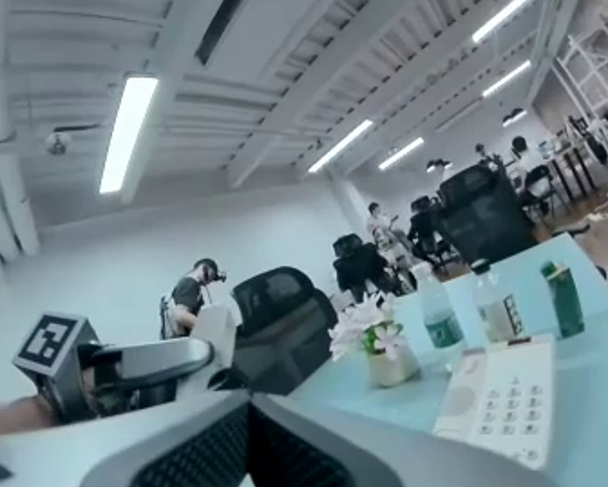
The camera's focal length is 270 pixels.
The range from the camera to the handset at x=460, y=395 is 0.35 m.
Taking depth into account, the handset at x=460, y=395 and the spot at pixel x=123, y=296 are 2.93 m apart.
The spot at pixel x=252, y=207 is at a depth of 3.89 m.
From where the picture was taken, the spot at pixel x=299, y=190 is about 4.65 m away.
